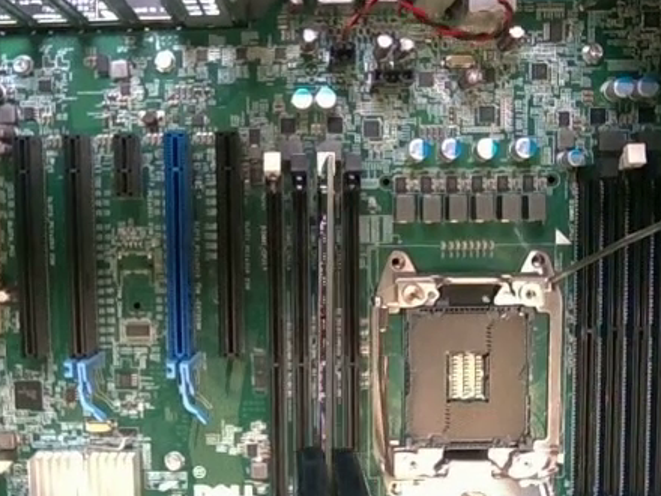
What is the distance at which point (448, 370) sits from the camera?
0.25 m

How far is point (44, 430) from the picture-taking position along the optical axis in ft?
0.79

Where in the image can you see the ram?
(325, 310)

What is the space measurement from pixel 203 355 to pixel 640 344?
17.7 cm

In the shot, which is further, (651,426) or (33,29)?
(651,426)

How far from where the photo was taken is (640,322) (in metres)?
0.25

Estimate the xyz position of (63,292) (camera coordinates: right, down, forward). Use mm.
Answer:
(-111, 18, 237)

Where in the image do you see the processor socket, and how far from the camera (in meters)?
(466, 372), 0.248 meters

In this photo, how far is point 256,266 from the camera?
242 millimetres

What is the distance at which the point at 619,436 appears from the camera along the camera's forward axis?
252mm

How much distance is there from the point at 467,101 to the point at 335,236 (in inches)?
3.00

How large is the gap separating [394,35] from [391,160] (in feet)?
0.16

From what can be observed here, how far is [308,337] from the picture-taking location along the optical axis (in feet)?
0.80

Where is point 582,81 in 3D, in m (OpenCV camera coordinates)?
(0.101, -0.067, 0.245)

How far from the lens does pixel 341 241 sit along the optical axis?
0.791ft

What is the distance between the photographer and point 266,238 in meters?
0.24

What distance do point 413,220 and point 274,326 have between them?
0.233 ft
